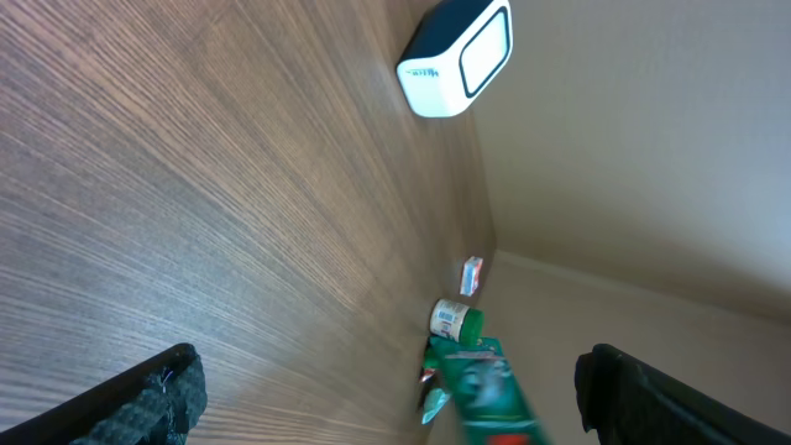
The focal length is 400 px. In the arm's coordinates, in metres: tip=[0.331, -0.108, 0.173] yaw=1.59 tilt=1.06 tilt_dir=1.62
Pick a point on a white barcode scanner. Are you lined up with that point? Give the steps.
White barcode scanner: at (457, 53)
Going straight down, the gripper lands at: (26, 208)
Error right in the picture ≈ 0.347 m
Error up in the picture ≈ 0.058 m
Picture right, in the arm's axes = (cos(yaw), sin(yaw)) = (cos(1.59), sin(1.59)) = (-0.019, 1.000)
Picture up, in the arm's axes = (-sin(yaw), cos(yaw)) = (-1.000, -0.019)
Move = error right · picture right + error up · picture up = 0.347 · (-0.019, 1.000) + 0.058 · (-1.000, -0.019) = (-0.065, 0.346) m
Target = tip + move = (0.331, -0.108) + (-0.065, 0.346) = (0.266, 0.238) m
Length of the move = √((-0.065)² + 0.346²) = 0.352 m
Lined up (within 0.02 m)? 0.352 ≥ 0.02, so no
